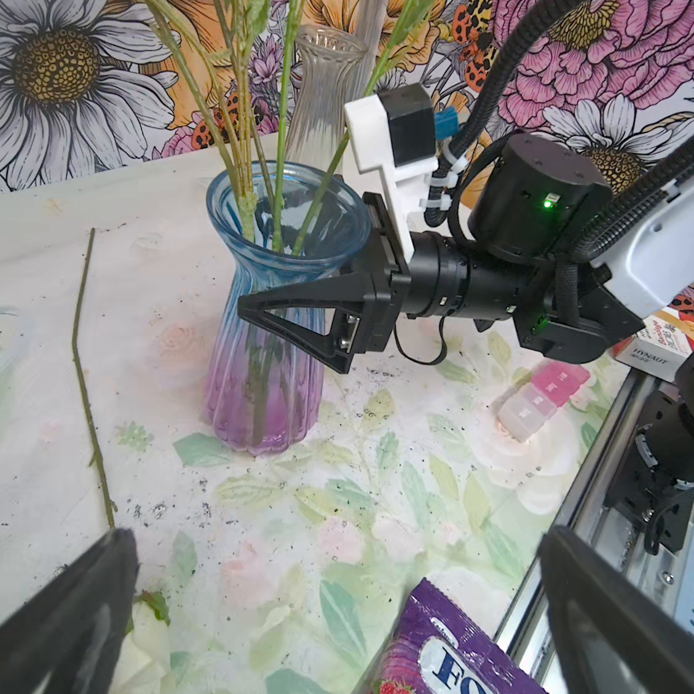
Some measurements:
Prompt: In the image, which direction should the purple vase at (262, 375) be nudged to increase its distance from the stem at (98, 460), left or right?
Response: right

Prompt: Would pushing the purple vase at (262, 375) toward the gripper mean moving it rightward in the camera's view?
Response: yes

